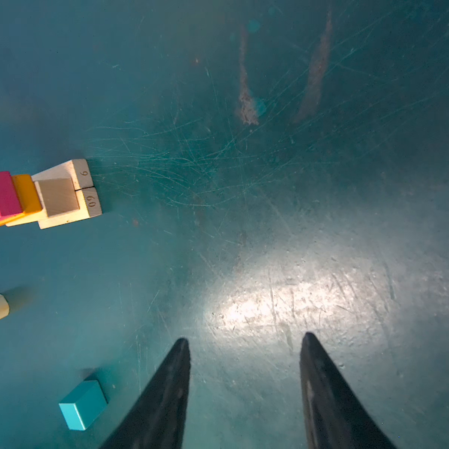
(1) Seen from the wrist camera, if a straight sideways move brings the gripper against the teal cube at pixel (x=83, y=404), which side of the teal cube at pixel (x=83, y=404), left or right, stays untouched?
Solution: left
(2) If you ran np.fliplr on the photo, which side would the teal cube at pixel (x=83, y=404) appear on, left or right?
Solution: right
